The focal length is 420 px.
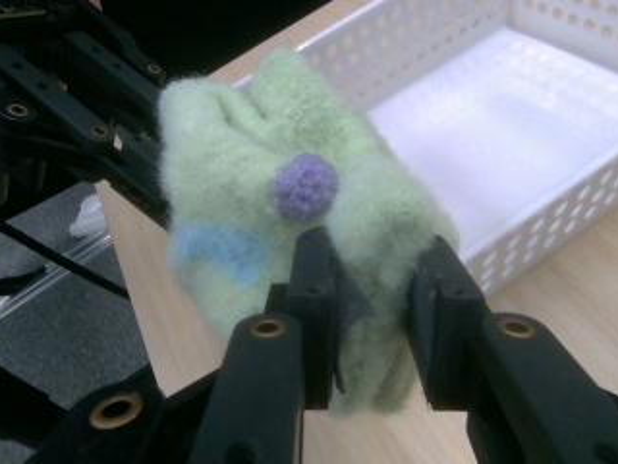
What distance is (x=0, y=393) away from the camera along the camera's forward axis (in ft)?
1.457

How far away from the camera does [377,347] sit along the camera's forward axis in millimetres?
87

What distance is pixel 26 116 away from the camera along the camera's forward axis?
129 mm

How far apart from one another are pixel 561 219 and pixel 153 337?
0.881ft

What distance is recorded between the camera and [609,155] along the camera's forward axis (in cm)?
17.7

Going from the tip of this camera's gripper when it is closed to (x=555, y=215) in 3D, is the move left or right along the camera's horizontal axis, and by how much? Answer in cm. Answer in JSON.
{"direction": "right", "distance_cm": 10.6}

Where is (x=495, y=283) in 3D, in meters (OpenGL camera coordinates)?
(0.103, -0.028, -0.227)

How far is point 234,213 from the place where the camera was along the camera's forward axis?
0.306 feet

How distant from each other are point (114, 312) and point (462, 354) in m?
1.276

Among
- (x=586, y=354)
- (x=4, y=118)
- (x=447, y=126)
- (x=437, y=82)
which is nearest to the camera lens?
(x=4, y=118)

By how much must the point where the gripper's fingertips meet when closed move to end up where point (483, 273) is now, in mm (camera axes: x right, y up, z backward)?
(73, -14, -92)

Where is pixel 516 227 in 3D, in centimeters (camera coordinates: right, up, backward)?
(8.9, 0.2, -17.6)

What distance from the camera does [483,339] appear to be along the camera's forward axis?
65 millimetres

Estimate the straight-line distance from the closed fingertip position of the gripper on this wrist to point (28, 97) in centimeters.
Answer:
11.8

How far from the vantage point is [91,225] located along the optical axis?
1382 millimetres

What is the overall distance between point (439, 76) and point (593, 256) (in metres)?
0.203

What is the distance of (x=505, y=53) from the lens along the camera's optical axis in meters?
0.353

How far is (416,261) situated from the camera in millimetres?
85

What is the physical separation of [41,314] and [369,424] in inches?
52.96

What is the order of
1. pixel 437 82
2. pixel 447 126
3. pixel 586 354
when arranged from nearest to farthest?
pixel 586 354 → pixel 447 126 → pixel 437 82

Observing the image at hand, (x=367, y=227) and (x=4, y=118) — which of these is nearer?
(x=367, y=227)

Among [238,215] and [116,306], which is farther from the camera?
[116,306]

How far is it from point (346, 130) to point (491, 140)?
0.813 ft

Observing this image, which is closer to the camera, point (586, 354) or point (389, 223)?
point (389, 223)

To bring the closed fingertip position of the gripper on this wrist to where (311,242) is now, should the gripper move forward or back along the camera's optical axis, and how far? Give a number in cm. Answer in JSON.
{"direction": "back", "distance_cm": 2.6}

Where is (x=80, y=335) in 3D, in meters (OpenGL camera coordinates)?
(-0.632, -0.286, -1.186)

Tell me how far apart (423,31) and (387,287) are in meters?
0.322
